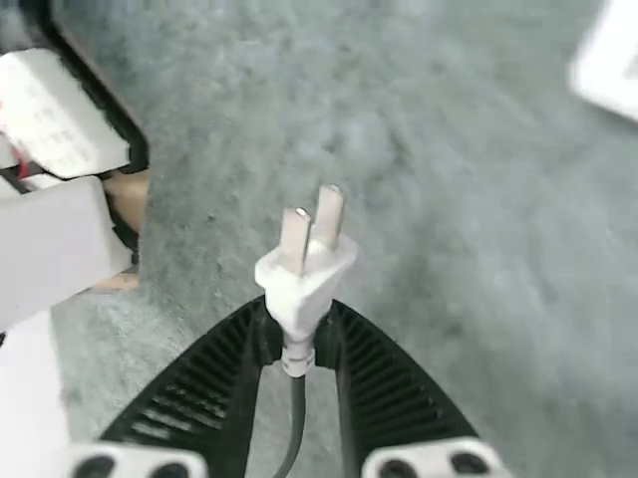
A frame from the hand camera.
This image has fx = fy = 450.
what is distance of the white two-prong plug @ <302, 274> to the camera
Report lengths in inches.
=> It's about 4.4 in away.
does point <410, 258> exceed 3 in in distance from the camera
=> Yes.
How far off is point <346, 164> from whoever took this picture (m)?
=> 0.140 m, roughly.
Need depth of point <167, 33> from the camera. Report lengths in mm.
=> Around 155 mm.
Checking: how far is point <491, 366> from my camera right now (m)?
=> Roughly 0.141 m.
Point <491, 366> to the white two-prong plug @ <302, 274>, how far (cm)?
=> ~7.2 cm
